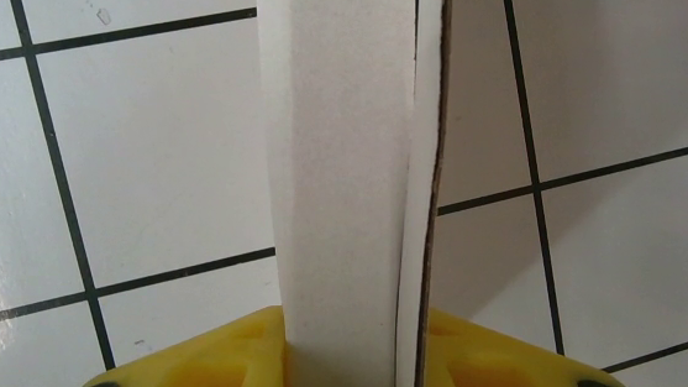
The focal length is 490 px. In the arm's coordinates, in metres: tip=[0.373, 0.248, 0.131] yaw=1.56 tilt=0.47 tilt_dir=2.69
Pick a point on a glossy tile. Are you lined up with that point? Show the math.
Glossy tile: at (6, 252)
Going straight down, the gripper lands at: (345, 332)
Offset right in the image: about -0.110 m
Offset up in the image: about -0.007 m, after correcting for the viewing angle (in raw pixels, the point is above the landing spot)
Image right, in the arm's axes = (cos(yaw), sin(yaw)) = (cos(1.56), sin(1.56)) = (0.011, 1.000)
Image up, in the arm's axes = (-sin(yaw), cos(yaw)) = (-1.000, 0.011)
Move = offset right * image right + offset up * image up = -0.110 * (0.011, 1.000) + (-0.007) * (-1.000, 0.011) = (0.006, -0.110) m
New position = tip + move = (0.373, 0.248) + (0.006, -0.110) = (0.379, 0.138) m
Distance to move = sqrt(0.006^2 + (-0.110)^2) = 0.110 m
Lined up (within 0.02 m)? 0.110 >= 0.02, so no
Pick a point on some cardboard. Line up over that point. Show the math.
Cardboard: at (355, 116)
Going straight down, the gripper lands at: (345, 332)
Offset right in the image: about -0.002 m
Offset up in the image: about 0.040 m
Image right, in the arm's axes = (cos(yaw), sin(yaw)) = (cos(1.56), sin(1.56)) = (0.011, 1.000)
Image up, in the arm's axes = (-sin(yaw), cos(yaw)) = (-1.000, 0.011)
Move = offset right * image right + offset up * image up = -0.002 * (0.011, 1.000) + 0.040 * (-1.000, 0.011) = (-0.040, -0.002) m
New position = tip + move = (0.373, 0.248) + (-0.040, -0.002) = (0.333, 0.246) m
Distance to move = sqrt((-0.040)^2 + (-0.002)^2) = 0.040 m
Already lined up (within 0.02 m)? 0.040 >= 0.02, so no
